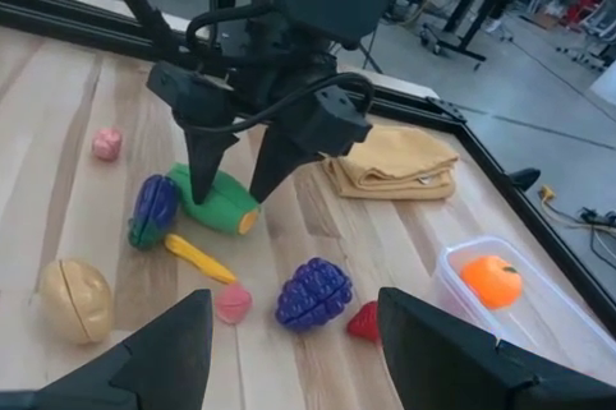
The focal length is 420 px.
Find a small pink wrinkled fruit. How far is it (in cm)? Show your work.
Location: (234, 299)
Opposite edges: (220, 318), (245, 289)
Size in the image = √((245 − 220)² + (318 − 289)²) = 38 px
Real size ≈ 2.9 cm
Distance = focal length × real size / size in the image = 420 × 2.9 / 38 = 32.1 cm
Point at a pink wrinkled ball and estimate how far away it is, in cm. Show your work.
Location: (106, 146)
Opposite edges: (106, 128), (106, 161)
Size in the image = 161 − 128 = 33 px
Real size ≈ 3.1 cm
Distance = focal length × real size / size in the image = 420 × 3.1 / 33 = 39.5 cm
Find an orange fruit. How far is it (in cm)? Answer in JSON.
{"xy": [492, 279], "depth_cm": 39.2}
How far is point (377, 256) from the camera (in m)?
0.430
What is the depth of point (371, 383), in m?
0.321
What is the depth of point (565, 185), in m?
2.975
